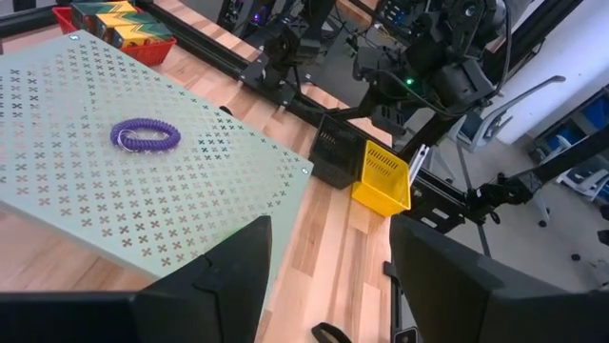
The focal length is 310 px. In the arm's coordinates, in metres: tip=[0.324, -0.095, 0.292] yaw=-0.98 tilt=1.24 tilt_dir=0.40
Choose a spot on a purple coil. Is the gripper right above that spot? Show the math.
Purple coil: at (134, 144)
Going straight down, the gripper lands: below the image
Offset right in the image ≈ -0.111 m
Offset up in the image ≈ 0.160 m
Image right, in the arm's axes = (cos(yaw), sin(yaw)) = (cos(-0.98), sin(-0.98)) = (0.557, -0.830)
Image up, in the arm's axes = (-sin(yaw), cos(yaw)) = (0.830, 0.557)
Move = offset right × image right + offset up × image up = -0.111 × (0.557, -0.830) + 0.160 × (0.830, 0.557) = (0.071, 0.181) m
Target = tip + move = (0.324, -0.095) + (0.071, 0.181) = (0.395, 0.086) m
Distance to move = √(0.071² + 0.181²) = 0.194 m
Lined up (within 0.02 m)? 0.194 ≥ 0.02, so no
